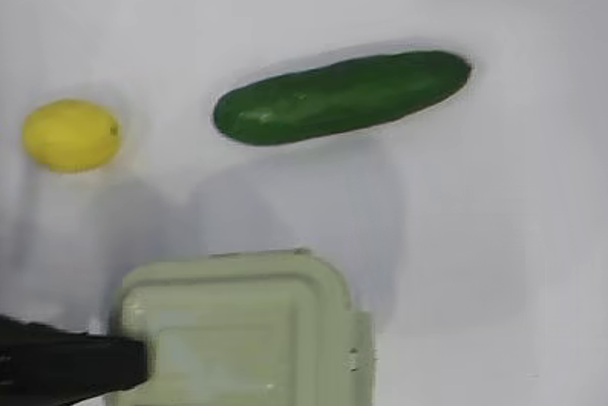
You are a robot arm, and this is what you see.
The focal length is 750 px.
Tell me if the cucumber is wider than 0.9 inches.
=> Yes
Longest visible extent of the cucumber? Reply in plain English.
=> From one end to the other, the cucumber is roughly 7 inches.
